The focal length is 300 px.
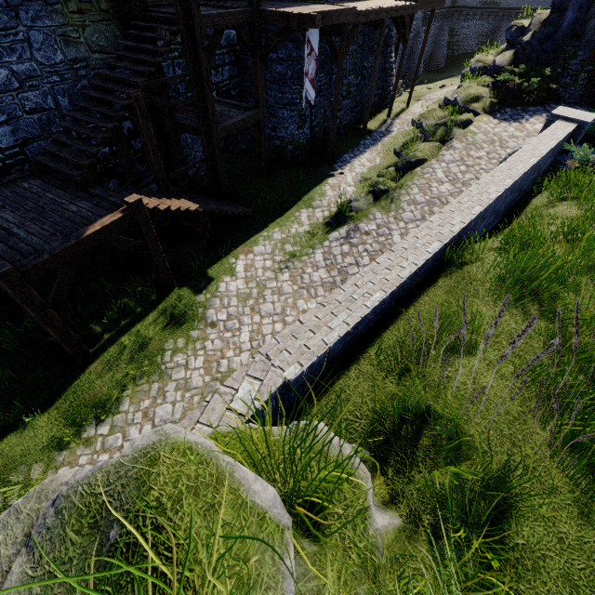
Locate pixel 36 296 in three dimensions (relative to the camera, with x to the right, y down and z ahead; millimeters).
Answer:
(-5338, -29, 6090)

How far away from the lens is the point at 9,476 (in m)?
6.21

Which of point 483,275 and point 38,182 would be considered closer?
point 483,275

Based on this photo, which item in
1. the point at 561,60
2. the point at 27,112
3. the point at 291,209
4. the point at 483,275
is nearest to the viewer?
the point at 483,275

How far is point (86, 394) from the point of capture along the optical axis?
738cm

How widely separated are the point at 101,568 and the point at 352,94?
22792 mm

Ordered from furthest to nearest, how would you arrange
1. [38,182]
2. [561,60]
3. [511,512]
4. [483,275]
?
[561,60]
[38,182]
[483,275]
[511,512]

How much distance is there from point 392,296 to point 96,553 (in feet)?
11.8

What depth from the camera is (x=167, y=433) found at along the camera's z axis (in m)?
1.86

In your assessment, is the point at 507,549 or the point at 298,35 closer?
the point at 507,549

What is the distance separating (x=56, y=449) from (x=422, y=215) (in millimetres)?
12662

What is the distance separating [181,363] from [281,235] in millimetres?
6034

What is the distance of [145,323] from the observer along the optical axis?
28.7 feet

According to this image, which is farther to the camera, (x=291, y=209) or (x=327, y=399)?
(x=291, y=209)

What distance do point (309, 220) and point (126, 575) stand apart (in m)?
12.0

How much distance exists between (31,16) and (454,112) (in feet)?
56.4

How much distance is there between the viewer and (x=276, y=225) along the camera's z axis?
40.1 feet

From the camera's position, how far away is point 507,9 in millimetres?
37062

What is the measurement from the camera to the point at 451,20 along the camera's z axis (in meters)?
37.2

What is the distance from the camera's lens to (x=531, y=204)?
6.94 meters

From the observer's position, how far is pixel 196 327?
8758 millimetres

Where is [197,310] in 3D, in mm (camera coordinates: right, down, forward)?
(-3058, 384, 9102)

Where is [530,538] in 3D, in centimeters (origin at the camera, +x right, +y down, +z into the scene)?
(166, 172, 212)
